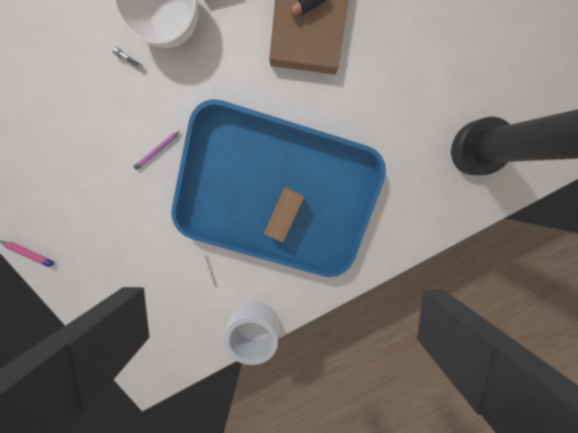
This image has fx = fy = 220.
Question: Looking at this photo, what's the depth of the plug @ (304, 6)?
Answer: 29.3 cm

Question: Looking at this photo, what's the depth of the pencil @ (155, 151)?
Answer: 35.9 cm

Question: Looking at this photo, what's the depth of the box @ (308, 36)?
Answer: 31.4 cm

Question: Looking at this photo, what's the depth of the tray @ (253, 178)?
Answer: 37.1 cm

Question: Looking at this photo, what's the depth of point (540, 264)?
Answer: 55.3 cm

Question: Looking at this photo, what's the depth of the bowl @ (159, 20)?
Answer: 32.8 cm

